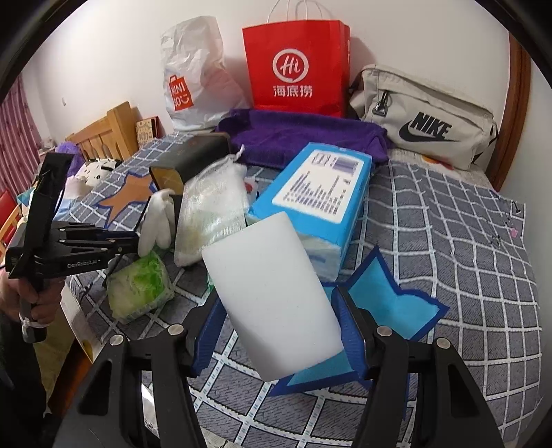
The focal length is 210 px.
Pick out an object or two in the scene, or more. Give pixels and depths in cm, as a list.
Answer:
- blue felt star [389, 303]: 16.7 cm
- white rectangular foam sponge [273, 299]: 9.7 cm

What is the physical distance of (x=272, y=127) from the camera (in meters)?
0.46

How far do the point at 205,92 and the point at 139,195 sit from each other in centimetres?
29.2

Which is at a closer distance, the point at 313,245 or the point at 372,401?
the point at 372,401

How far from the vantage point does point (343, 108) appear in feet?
1.35

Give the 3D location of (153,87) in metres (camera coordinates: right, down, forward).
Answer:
(-0.537, -0.620, 0.612)

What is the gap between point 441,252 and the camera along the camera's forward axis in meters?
0.19

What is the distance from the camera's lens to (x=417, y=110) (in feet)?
1.01

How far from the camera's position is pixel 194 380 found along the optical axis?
134 millimetres

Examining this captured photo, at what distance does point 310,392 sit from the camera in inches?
4.85

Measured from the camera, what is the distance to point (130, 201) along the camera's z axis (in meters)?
0.31

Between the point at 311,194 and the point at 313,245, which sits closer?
the point at 313,245

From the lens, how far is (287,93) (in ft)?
1.37

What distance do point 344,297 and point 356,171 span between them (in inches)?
6.32

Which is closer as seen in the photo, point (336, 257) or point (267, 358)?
point (267, 358)

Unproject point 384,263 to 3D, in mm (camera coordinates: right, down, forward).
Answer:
(108, 30, 200)

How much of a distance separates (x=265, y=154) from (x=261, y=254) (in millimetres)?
248

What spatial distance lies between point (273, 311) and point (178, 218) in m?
0.17
